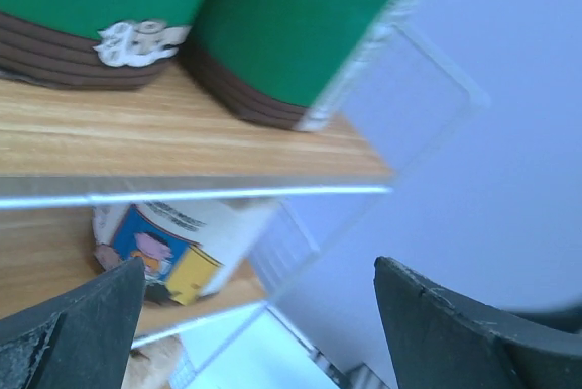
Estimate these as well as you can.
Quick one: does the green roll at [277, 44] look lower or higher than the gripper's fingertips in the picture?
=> higher
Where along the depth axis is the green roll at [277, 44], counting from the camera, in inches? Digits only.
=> 7.0
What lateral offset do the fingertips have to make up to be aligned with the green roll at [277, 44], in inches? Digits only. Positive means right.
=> +0.4
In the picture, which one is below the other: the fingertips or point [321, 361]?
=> point [321, 361]
